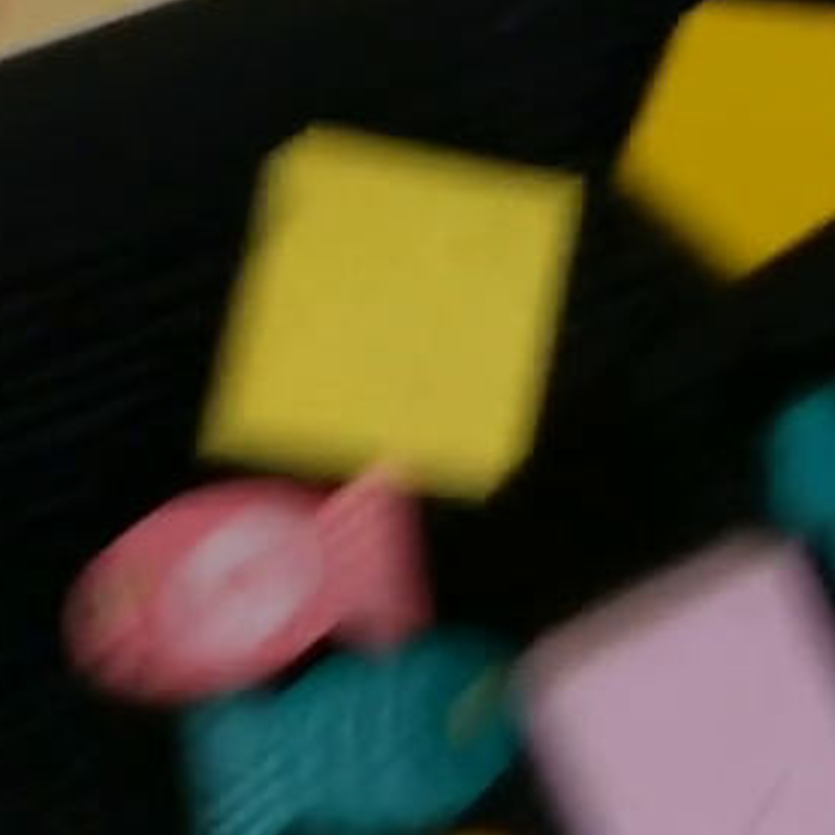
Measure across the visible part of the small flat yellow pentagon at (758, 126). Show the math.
Real size ~ 3.5 cm
Edge pixels: (684, 14), (824, 225)
Size in the image = sqrt((824 - 684)**2 + (225 - 14)**2) = 253 px
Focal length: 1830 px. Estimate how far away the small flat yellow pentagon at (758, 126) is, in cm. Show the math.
Distance = focal length * real size / size in the image = 1830 * 3.5 / 253 = 25.3 cm
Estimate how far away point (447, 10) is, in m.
0.255
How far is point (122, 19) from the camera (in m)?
0.248
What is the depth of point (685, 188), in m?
0.249
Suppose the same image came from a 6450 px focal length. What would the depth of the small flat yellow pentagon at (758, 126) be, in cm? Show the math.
Distance = focal length * real size / size in the image = 6450 * 3.5 / 253 = 89.2 cm
